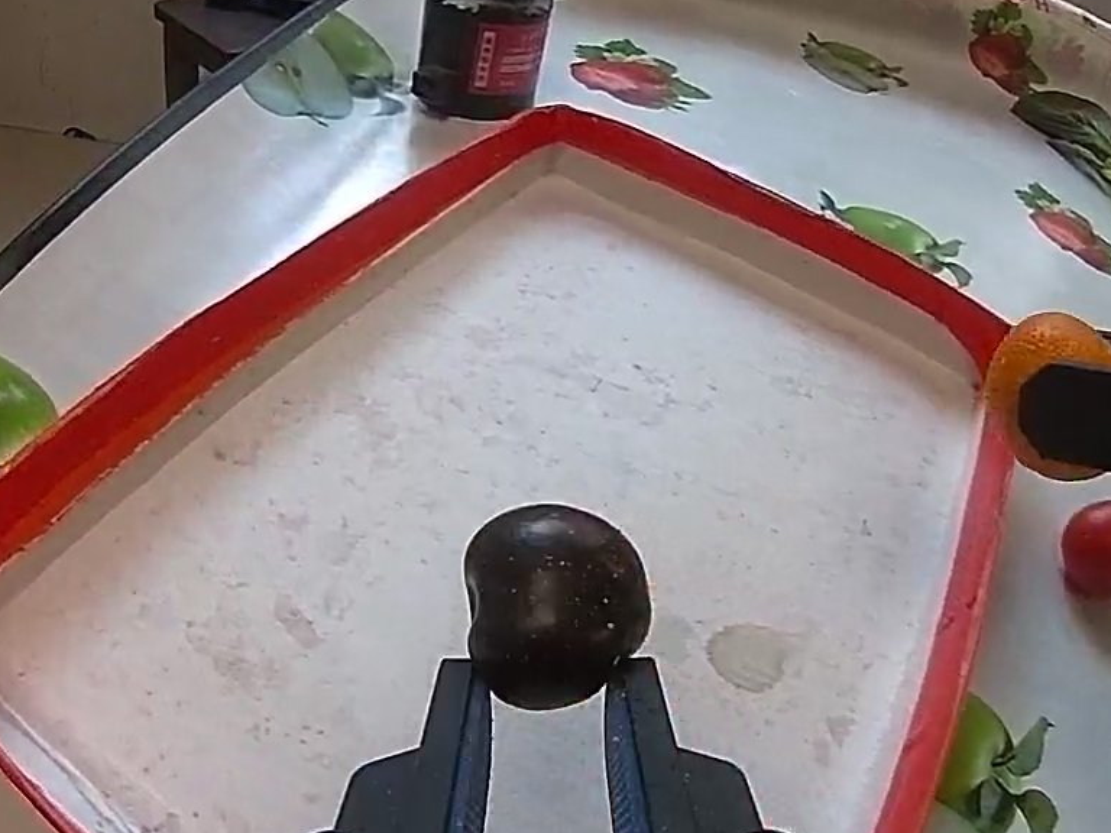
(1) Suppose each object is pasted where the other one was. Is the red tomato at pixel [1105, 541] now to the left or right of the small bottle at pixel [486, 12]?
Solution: left
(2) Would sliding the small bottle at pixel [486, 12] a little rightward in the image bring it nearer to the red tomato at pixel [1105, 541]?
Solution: yes
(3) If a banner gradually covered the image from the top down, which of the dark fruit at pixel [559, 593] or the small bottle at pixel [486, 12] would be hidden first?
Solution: the small bottle
